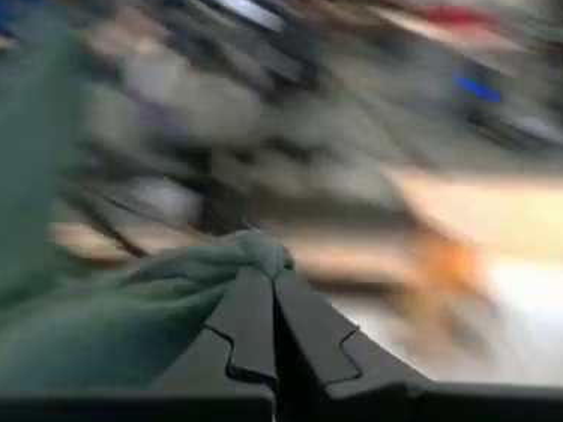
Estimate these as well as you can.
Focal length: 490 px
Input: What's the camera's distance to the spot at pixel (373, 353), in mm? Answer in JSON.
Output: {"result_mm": 69}
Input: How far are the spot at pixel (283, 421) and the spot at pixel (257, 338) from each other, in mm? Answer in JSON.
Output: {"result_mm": 20}
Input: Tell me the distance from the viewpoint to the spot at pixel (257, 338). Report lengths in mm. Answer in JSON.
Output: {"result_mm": 72}
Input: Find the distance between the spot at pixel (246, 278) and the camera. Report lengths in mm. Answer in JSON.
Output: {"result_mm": 97}
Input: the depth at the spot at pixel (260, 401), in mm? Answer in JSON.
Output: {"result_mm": 35}
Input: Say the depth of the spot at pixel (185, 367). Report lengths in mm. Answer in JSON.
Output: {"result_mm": 62}
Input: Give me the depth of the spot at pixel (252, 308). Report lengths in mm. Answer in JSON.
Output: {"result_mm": 82}
